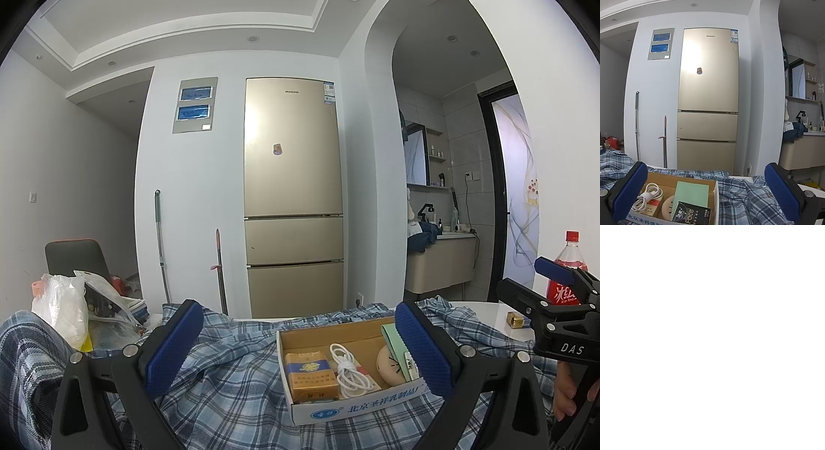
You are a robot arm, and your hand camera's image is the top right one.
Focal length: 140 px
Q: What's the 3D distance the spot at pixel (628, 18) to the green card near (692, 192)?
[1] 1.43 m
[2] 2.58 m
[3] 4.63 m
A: 2
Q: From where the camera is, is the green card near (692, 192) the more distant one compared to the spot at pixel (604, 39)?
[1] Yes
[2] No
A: 2
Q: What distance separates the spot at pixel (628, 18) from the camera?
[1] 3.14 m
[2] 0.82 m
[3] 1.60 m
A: 3
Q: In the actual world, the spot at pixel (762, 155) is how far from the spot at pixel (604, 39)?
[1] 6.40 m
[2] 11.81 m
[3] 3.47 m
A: 3
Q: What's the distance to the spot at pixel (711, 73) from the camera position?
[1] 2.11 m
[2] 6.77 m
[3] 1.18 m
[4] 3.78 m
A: 3
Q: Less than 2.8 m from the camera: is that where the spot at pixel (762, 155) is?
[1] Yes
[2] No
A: 1
